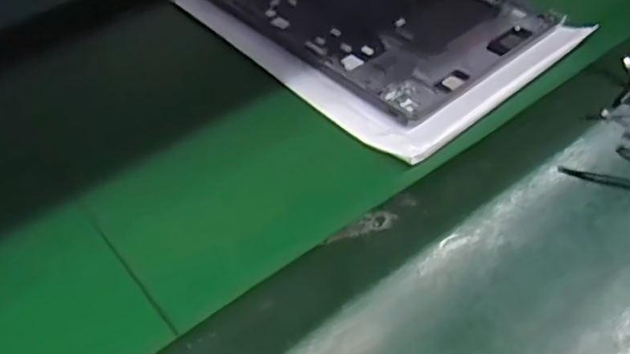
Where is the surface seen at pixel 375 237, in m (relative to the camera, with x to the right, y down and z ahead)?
(0.033, 0.035, 0.324)

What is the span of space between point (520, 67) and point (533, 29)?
52mm

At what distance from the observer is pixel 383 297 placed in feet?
0.979

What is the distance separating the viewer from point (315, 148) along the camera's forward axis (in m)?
0.385

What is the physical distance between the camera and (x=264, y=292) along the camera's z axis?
0.298 m

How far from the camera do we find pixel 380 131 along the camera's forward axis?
1.296ft

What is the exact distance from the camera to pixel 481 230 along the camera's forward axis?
332 millimetres

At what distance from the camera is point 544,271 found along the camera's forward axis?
0.318 meters

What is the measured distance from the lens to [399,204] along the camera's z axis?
1.124ft

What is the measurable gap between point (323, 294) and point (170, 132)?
0.311m

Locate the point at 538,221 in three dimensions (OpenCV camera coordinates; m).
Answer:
(0.125, 0.027, 0.338)

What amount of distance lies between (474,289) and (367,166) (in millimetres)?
106

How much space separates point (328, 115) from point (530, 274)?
169mm

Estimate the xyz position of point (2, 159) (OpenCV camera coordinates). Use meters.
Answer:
(-0.287, -0.015, 0.515)

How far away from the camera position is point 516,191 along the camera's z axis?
0.353m

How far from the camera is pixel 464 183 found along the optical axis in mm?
357

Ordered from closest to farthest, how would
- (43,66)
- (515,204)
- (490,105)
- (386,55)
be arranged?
(515,204), (490,105), (386,55), (43,66)

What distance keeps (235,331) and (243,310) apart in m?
0.012

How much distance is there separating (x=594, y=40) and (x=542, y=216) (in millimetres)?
170

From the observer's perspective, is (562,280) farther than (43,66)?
No

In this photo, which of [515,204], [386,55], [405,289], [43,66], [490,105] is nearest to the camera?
[405,289]

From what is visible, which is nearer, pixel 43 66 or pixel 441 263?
pixel 441 263

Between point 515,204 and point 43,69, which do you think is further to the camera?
point 43,69
